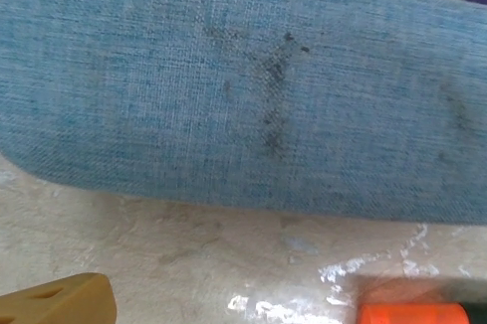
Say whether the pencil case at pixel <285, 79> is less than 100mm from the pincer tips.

yes

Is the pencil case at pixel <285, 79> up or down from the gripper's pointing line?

up

